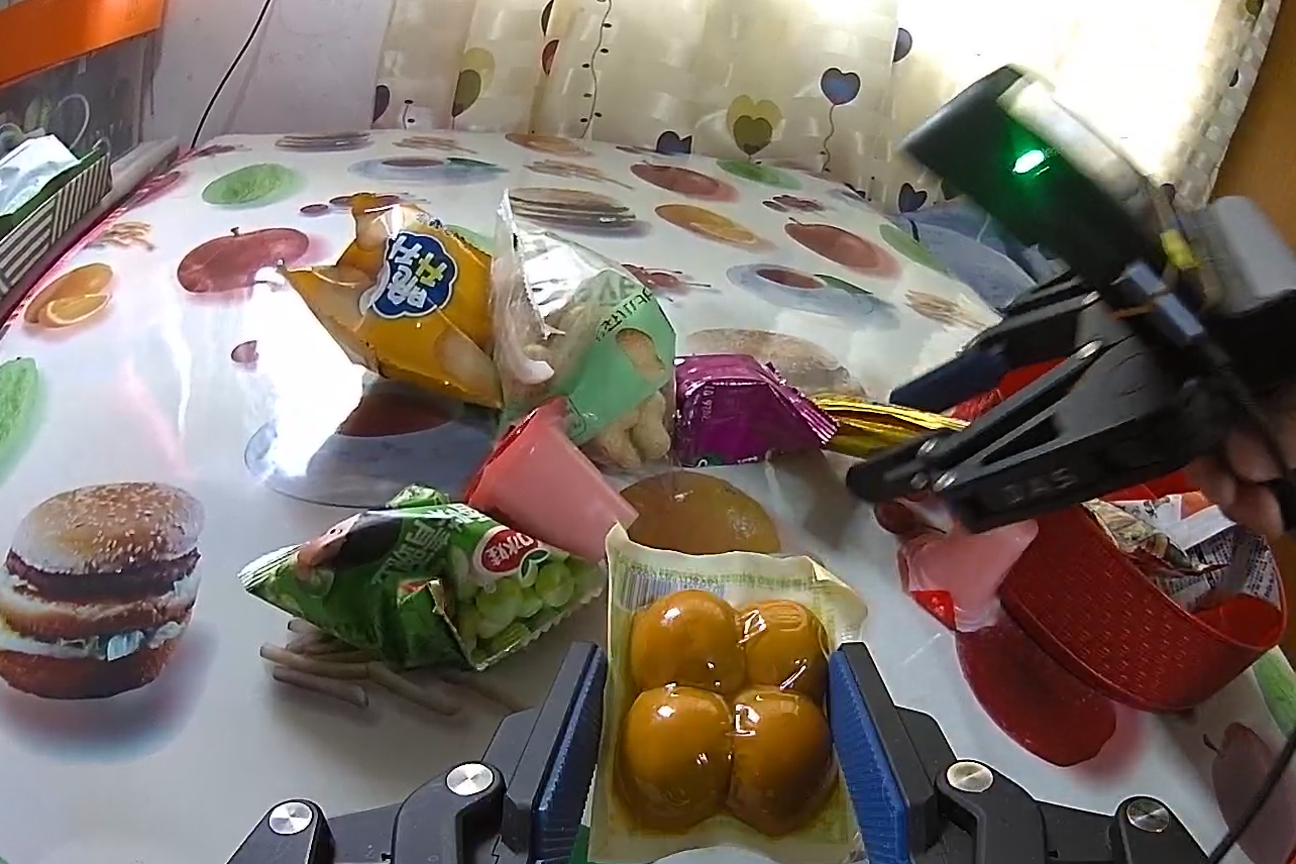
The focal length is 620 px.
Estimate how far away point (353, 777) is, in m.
0.122
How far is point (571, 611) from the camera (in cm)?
15.9
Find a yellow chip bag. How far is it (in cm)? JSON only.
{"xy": [404, 300], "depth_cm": 18.6}
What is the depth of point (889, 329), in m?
0.390
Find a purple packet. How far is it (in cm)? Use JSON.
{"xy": [741, 410], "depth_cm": 23.3}
